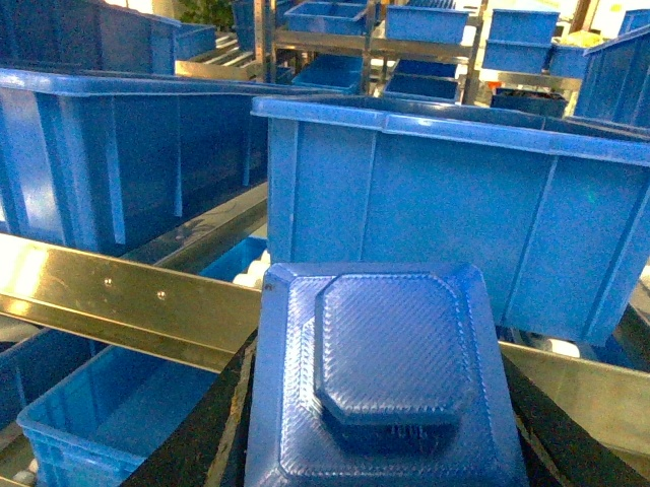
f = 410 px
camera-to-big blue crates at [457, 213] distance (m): 0.343
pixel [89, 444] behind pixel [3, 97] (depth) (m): 0.288
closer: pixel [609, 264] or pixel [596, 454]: pixel [596, 454]
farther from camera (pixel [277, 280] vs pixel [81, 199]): pixel [81, 199]
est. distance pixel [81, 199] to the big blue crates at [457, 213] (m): 0.338
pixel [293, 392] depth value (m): 0.066
